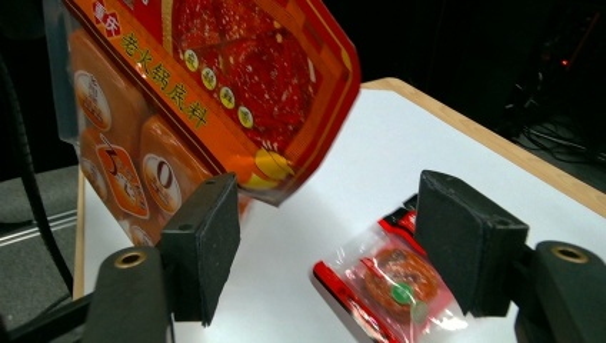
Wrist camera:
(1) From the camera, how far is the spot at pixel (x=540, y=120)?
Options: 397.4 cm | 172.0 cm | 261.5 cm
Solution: 172.0 cm
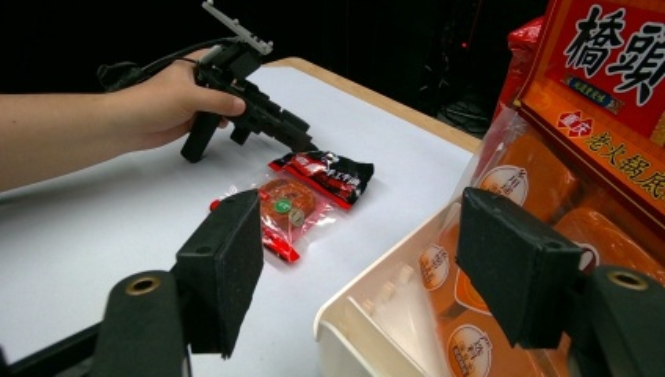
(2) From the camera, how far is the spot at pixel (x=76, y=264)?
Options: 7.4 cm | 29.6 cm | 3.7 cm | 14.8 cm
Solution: 29.6 cm
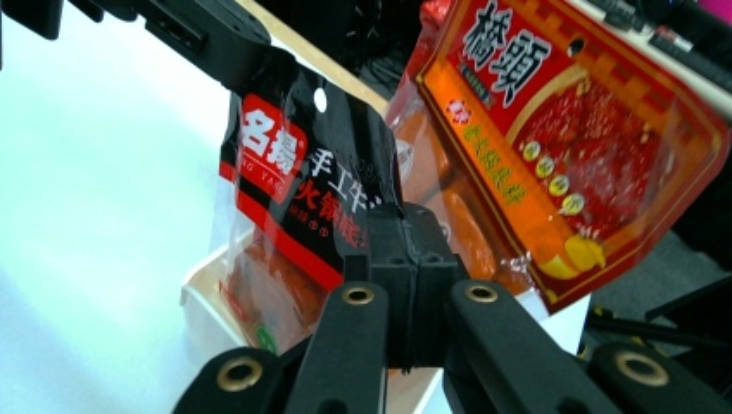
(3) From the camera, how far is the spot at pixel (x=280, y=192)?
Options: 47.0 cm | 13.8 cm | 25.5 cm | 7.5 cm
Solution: 13.8 cm
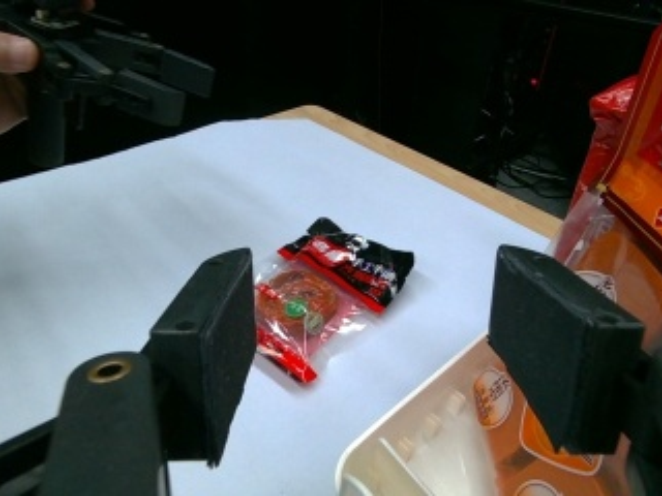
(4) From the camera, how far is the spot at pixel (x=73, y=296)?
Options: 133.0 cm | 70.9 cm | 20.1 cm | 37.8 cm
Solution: 37.8 cm
